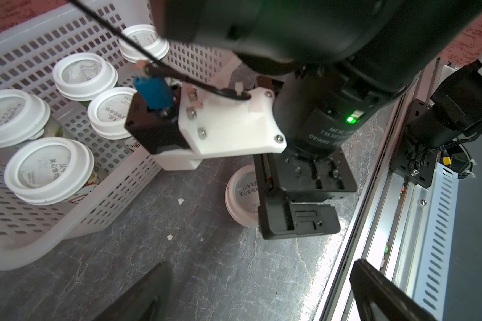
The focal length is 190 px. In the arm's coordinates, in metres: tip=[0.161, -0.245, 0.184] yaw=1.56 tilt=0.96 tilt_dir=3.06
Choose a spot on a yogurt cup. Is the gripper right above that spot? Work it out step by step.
Yogurt cup: pixel (242, 201)
Spot straight below the gripper: (249, 268)
Offset right in the picture ≈ -0.013 m
Offset up in the picture ≈ 0.065 m
Picture right, in the arm's axes = (cos(yaw), sin(yaw)) = (cos(1.56), sin(1.56)) = (0.011, 1.000)
Picture up, in the arm's axes = (-sin(yaw), cos(yaw)) = (-1.000, 0.011)
Move = offset right × picture right + offset up × picture up = -0.013 × (0.011, 1.000) + 0.065 × (-1.000, 0.011) = (-0.065, -0.012) m
New position = tip + move = (0.161, -0.245) + (-0.065, -0.012) = (0.096, -0.257) m
Length of the move = √((-0.065)² + (-0.012)²) = 0.066 m
Lined up (within 0.02 m)? 0.066 ≥ 0.02, so no
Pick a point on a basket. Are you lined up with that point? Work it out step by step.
Basket: pixel (60, 33)
Spot straight below the gripper: (249, 268)
Offset right in the picture ≈ -0.294 m
Offset up in the picture ≈ 0.290 m
Picture right, in the arm's axes = (cos(yaw), sin(yaw)) = (cos(1.56), sin(1.56)) = (0.011, 1.000)
Picture up, in the arm's axes = (-sin(yaw), cos(yaw)) = (-1.000, 0.011)
Move = offset right × picture right + offset up × picture up = -0.294 × (0.011, 1.000) + 0.290 × (-1.000, 0.011) = (-0.293, -0.291) m
New position = tip + move = (0.161, -0.245) + (-0.293, -0.291) = (-0.132, -0.536) m
Length of the move = √((-0.293)² + (-0.291)²) = 0.413 m
Lined up (within 0.02 m)? 0.413 ≥ 0.02, so no
